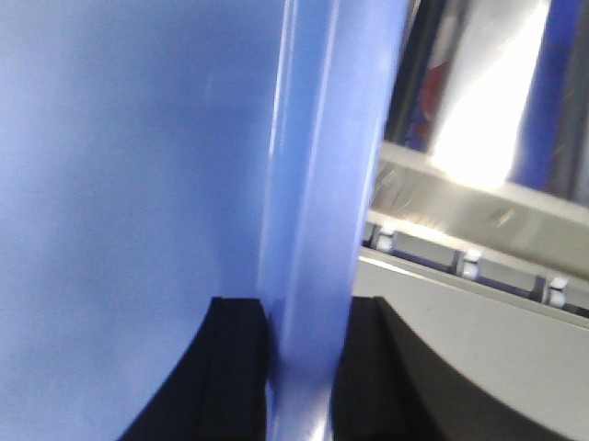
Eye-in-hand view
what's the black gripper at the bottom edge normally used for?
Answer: Grasping and holding objects
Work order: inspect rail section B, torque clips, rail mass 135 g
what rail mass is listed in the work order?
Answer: The listed rail mass is 135 g.
The spot at [459, 197]: less than 0.5 m from camera?
Answer: yep
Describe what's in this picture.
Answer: A close-up of a large, smooth blue object with a rounded edge, with black gripper fingers at the bottom and a silvery rail-like structure on a grey surface at the right.
Tell me how far into the scene pixel [273, 130] sits, measured from the camera.
Answer: approx. 0.16 m
What depth does the camera see pixel [103, 173] at?
Answer: approx. 0.16 m
Work out how far pixel [155, 104] is from the camera's viewpoint.
Answer: approx. 0.16 m
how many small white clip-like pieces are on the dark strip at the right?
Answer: Three
